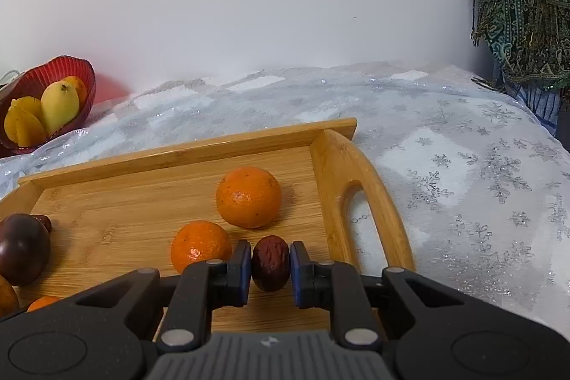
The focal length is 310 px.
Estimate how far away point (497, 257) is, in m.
0.16
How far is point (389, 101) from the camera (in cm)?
34.7
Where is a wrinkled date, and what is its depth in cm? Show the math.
Pixel: (270, 270)
Edges: (270, 235), (270, 291)
Size in the image = 291 - 235 = 56 px
Actual size ≈ 2.5 cm
Distance = focal length · actual size / size in the image = 310 · 2.5 / 56 = 13.8 cm
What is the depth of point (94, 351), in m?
0.05
